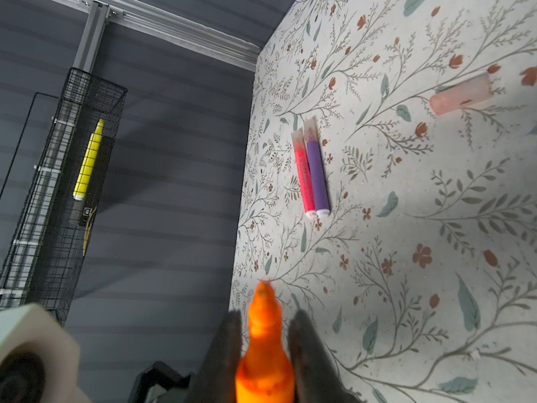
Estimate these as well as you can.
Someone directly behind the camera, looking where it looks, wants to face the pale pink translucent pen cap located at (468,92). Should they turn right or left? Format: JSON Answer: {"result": "right"}
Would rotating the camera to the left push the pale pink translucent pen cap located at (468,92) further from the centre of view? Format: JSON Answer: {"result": "yes"}
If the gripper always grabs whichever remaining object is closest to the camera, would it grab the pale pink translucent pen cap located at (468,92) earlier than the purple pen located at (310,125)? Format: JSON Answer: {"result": "yes"}
